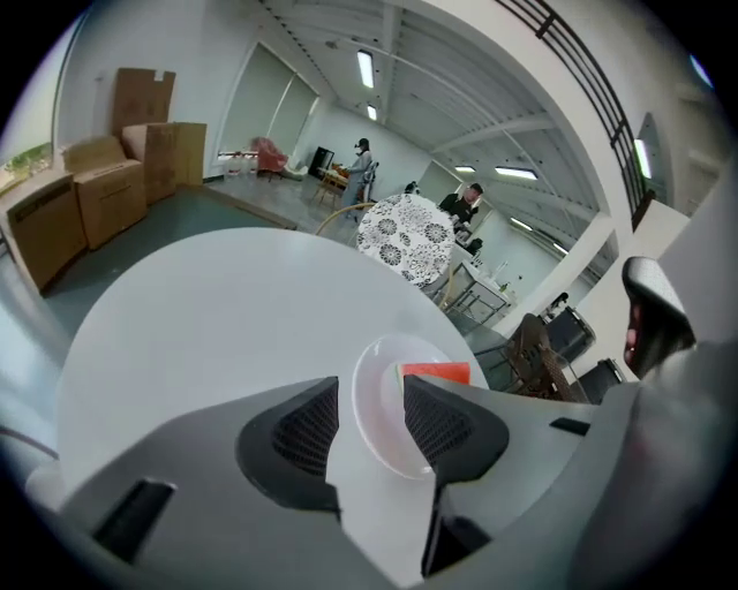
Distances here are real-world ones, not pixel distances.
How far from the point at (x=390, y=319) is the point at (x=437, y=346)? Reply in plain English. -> It comes to 0.083 metres.
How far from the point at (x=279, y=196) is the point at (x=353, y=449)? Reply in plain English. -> It comes to 3.558 metres.
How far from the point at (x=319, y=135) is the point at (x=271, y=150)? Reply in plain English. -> It comes to 2.441 metres.
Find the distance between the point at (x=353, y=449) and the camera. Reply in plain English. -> About 0.117 metres.
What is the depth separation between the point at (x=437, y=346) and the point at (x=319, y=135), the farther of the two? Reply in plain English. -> 3.954 metres more distance.
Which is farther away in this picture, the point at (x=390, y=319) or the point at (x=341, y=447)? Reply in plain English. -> The point at (x=390, y=319), it's more distant.
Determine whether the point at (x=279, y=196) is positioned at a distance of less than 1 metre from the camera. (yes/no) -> no
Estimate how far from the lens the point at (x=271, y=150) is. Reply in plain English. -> 2.753 metres from the camera.
